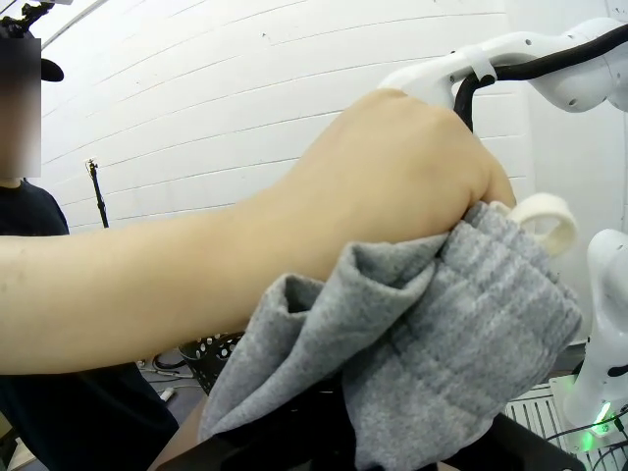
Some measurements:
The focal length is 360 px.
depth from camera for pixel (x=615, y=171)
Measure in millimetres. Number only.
1237

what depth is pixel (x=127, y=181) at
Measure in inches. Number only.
80.0

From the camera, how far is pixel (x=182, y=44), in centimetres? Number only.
165.5

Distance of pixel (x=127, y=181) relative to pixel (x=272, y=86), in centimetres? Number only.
112.7

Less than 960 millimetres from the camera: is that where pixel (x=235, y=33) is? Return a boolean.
False

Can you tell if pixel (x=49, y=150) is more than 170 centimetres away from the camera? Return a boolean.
True

